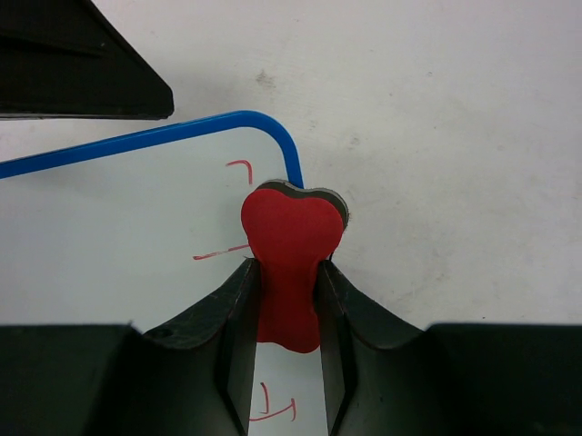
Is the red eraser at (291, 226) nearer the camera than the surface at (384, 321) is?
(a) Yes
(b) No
(b) No
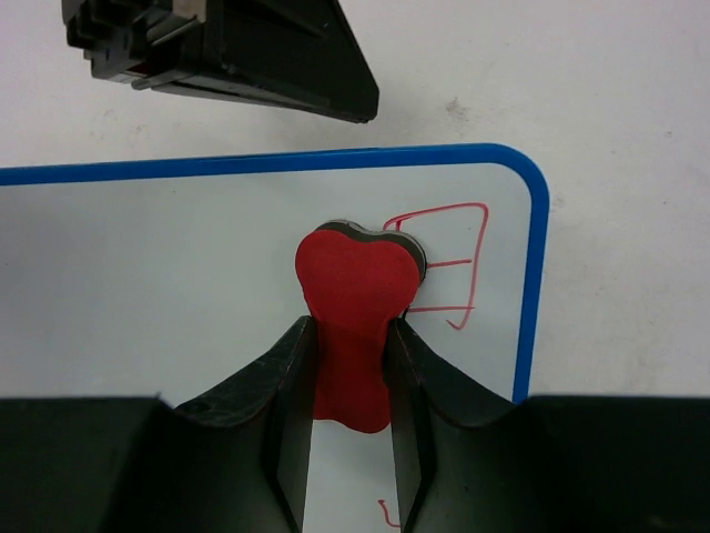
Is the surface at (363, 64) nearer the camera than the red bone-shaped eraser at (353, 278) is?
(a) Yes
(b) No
(b) No
